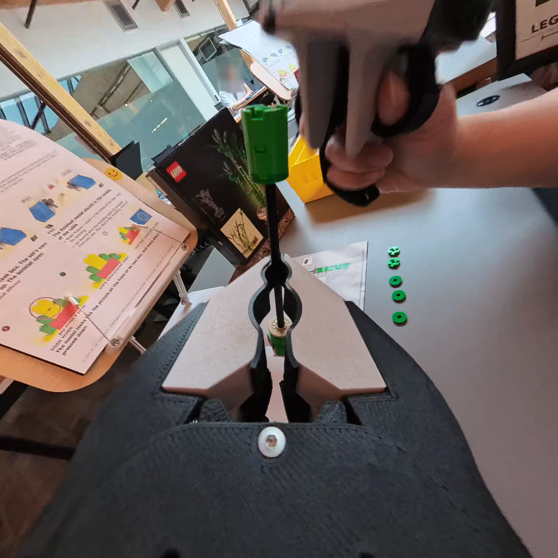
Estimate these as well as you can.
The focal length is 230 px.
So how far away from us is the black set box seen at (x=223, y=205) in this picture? 45 cm
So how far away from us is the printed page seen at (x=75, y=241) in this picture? 35 cm
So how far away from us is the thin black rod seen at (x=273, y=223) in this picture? 11 cm
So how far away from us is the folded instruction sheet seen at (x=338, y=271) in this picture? 39 cm
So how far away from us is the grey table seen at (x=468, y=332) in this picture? 24 cm
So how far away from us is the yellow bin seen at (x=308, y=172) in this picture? 52 cm
